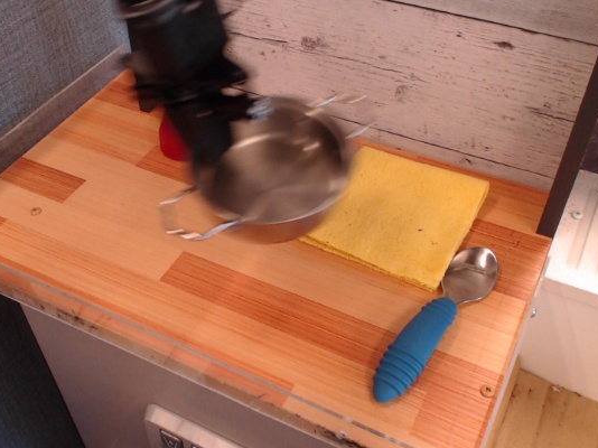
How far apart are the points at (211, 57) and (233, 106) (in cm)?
3.1
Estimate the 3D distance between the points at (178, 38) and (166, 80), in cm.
2.8
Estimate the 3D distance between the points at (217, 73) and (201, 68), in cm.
1.5
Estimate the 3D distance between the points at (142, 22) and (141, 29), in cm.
0.6
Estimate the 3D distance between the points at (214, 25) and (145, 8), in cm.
5.2
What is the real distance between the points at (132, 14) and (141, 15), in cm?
0.5
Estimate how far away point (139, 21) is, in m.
0.38
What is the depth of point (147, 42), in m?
0.39
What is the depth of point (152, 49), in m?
0.39
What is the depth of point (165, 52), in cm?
38.2
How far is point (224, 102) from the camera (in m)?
0.40
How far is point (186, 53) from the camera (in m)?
0.39
